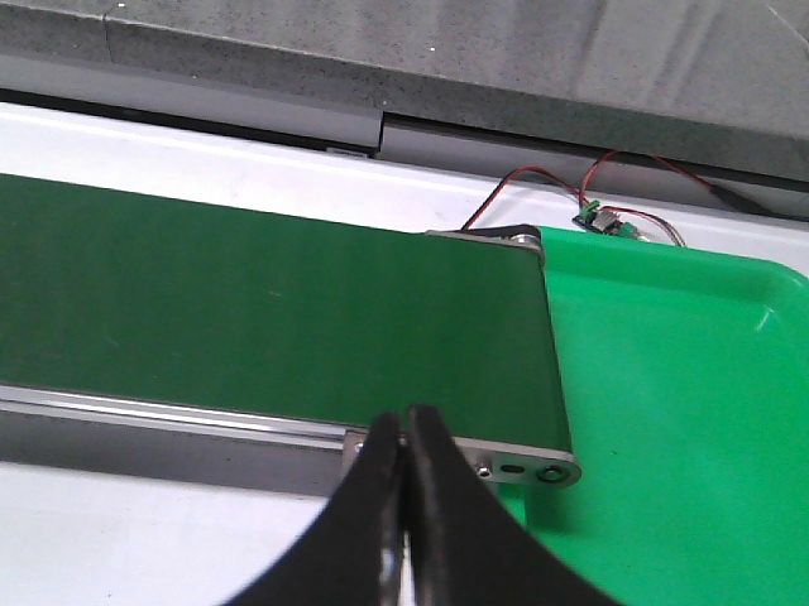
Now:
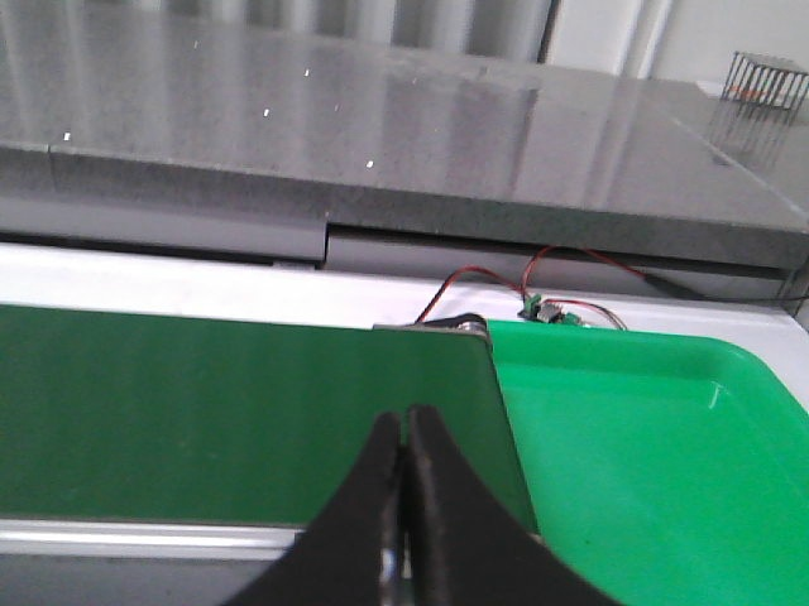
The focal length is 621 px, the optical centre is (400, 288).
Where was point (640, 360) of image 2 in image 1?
[693, 278]
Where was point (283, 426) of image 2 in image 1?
[334, 325]
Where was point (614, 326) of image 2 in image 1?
[672, 240]
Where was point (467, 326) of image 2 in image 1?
[520, 238]
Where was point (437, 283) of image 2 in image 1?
[493, 181]
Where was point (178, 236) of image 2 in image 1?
[233, 116]
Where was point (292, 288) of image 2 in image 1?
[344, 178]
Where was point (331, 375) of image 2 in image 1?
[381, 278]
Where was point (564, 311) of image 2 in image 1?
[621, 219]
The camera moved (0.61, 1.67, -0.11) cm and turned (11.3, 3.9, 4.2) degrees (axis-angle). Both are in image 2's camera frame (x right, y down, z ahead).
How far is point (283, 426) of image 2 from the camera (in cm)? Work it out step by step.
Same point in image 1: (334, 325)
Lens distortion: small
With the camera's turn undone = (334, 325) rotated by (-11.3, -3.9, -4.2) degrees = (296, 459)
Shift in y = 459 − 426 = 33 px
Pixels from centre = 459 − 288 = 171 px
Depth = (focal length × move down − pixels from centre × move ahead) ÷ shift = (621 × 1.67 − 171 × (-0.11)) ÷ 33 = (1037.07 − (-18.81)) ÷ 33 = 1055.88 ÷ 33 = 32.0 cm
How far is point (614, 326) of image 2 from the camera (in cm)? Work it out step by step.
Same point in image 1: (672, 240)
Lens distortion: small
With the camera's turn undone = (672, 240) rotated by (-11.3, -3.9, -4.2) degrees = (624, 345)
Shift in y = 345 − 326 = 19 px
Pixels from centre = 345 − 288 = 57 px
Depth = (focal length × move down − pixels from centre × move ahead) ÷ shift = (621 × 1.67 − 57 × (-0.11)) ÷ 19 = (1037.07 − (-6.27)) ÷ 19 = 1043.34 ÷ 19 = 54.9 cm
